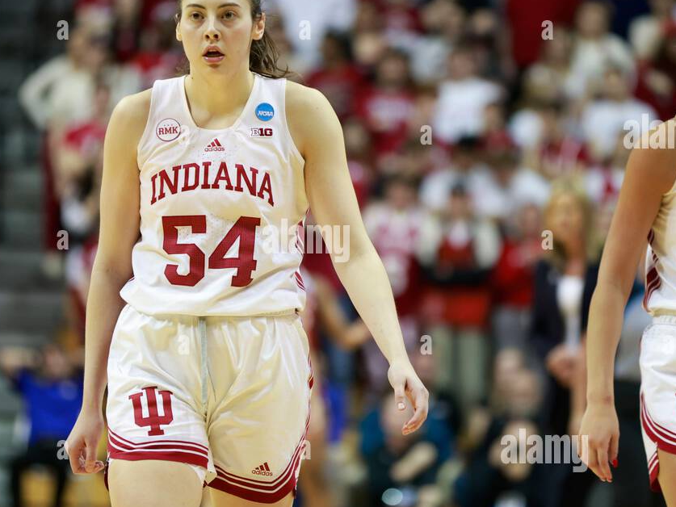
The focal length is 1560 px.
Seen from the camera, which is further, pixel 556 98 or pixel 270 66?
pixel 556 98

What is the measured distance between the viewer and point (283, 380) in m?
4.65

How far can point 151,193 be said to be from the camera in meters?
4.72

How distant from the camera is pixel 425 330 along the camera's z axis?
38.2 ft

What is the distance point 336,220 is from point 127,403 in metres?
0.86

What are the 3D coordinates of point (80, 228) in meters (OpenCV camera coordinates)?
(-2.04, -0.20, 12.38)

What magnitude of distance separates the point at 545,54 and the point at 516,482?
177 inches

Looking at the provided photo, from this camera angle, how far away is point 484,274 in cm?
1185

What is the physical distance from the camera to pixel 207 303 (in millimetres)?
4597

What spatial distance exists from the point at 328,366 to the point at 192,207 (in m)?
7.22

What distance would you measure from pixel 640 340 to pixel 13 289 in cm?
810

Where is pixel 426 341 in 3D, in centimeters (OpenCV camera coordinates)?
(62, 62, 1101)

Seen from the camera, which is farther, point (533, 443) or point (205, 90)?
point (533, 443)

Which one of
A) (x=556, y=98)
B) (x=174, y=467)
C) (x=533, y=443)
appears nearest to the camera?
(x=174, y=467)

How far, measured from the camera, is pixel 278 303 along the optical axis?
4679mm

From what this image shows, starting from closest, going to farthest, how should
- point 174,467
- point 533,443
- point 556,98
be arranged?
point 174,467 → point 533,443 → point 556,98

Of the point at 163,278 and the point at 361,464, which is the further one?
the point at 361,464

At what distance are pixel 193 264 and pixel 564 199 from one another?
344 centimetres

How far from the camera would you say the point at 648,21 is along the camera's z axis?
14205 mm

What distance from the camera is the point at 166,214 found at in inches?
184

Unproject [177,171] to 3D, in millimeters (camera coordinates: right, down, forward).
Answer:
(-482, -246, 4691)

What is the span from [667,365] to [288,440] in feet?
3.86

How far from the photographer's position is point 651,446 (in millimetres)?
4785
